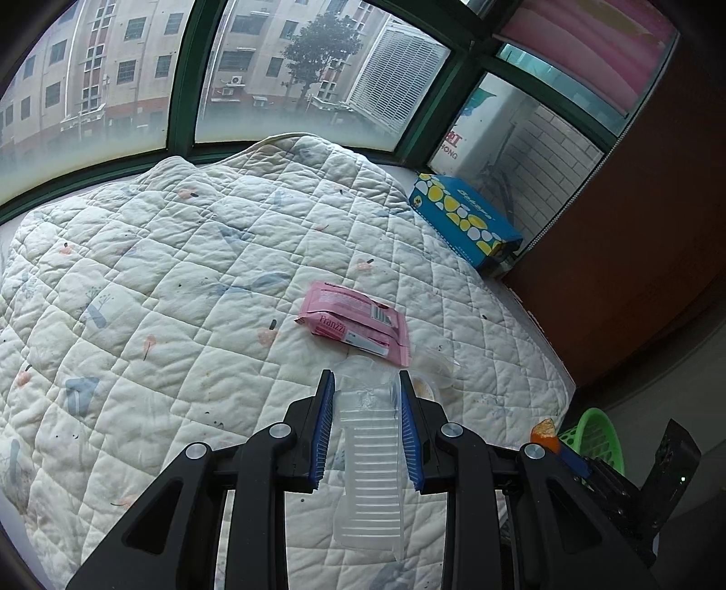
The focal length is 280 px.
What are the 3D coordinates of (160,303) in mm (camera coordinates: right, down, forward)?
(-215, -5, 241)

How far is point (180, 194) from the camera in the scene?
32.5 cm

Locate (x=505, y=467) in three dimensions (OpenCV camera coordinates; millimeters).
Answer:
(41, 46, 63)

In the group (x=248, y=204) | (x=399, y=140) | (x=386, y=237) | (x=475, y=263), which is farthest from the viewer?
(x=399, y=140)

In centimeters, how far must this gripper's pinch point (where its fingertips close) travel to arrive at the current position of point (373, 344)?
17.0

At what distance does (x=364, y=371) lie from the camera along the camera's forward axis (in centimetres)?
29.5

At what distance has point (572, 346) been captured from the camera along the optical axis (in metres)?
0.446

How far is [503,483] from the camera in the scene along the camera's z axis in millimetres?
61

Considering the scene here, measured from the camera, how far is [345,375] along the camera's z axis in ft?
0.931

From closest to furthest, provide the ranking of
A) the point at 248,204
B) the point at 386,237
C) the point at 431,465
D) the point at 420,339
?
the point at 431,465, the point at 420,339, the point at 248,204, the point at 386,237

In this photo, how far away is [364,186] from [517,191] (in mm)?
883

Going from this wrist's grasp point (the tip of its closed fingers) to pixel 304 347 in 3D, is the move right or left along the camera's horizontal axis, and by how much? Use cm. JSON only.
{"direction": "left", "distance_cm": 6.0}

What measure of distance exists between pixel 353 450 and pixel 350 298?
0.223 m

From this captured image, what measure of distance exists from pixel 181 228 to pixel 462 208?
18.68 inches

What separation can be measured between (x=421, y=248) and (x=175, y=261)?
15.35 inches

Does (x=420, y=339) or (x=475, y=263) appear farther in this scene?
(x=475, y=263)

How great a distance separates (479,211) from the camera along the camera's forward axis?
20.37 inches

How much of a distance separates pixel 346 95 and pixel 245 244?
46.0cm

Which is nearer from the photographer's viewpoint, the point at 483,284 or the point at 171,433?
the point at 171,433

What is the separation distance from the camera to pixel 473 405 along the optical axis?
320 millimetres

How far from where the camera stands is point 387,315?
339mm

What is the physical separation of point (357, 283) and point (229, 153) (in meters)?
0.386

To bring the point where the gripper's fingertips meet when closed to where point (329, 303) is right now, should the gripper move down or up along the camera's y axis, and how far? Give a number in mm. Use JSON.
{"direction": "up", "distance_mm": 40}

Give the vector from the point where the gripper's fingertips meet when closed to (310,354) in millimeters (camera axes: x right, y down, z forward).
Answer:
(-54, 13, 152)

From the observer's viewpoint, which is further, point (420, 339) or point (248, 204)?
point (248, 204)

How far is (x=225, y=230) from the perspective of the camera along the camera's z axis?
1.095ft

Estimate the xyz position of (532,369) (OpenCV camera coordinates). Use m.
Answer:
(0.288, 0.103, 0.404)
